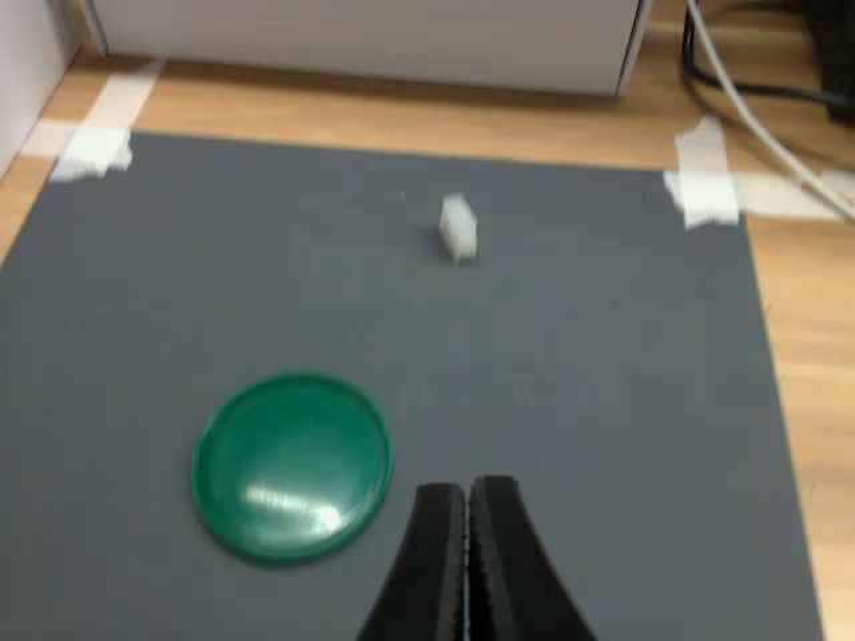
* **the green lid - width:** 3.4 inches
